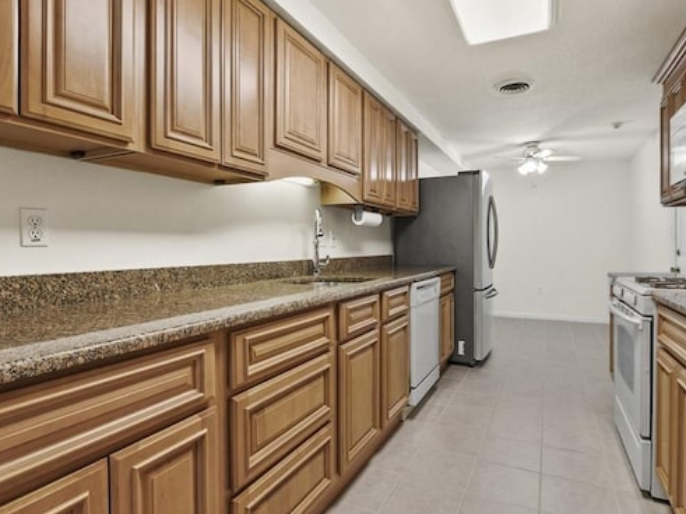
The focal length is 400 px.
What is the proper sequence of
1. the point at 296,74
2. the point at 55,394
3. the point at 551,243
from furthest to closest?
the point at 551,243, the point at 296,74, the point at 55,394

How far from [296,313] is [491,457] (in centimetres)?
140

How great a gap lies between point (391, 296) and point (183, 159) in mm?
1313

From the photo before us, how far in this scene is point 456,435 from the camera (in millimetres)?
2337

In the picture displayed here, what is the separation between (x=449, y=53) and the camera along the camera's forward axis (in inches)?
96.5

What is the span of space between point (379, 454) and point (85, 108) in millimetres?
1996

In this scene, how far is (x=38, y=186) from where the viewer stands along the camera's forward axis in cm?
131

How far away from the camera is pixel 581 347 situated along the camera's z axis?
4.18 metres

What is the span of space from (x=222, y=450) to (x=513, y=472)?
1476mm

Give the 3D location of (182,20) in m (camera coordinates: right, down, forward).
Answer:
(-0.54, -0.80, 1.38)

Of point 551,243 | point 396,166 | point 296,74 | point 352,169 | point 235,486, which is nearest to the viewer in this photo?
point 235,486

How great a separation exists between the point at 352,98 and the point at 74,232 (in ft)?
5.63

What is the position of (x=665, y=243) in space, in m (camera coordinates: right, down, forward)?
(3.04, -0.13, 3.60)

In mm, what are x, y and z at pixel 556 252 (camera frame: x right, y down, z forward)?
(3116, -75, 5674)

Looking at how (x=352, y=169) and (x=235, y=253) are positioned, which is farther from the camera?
(x=352, y=169)

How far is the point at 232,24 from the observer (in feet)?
5.19

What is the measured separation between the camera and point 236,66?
1.61m

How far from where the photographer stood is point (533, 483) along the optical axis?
1.85 metres

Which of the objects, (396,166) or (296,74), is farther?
(396,166)

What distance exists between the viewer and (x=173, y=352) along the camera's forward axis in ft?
3.33

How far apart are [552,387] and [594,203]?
3.52m

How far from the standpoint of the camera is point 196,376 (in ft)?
3.56

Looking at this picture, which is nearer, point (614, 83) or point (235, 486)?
point (235, 486)
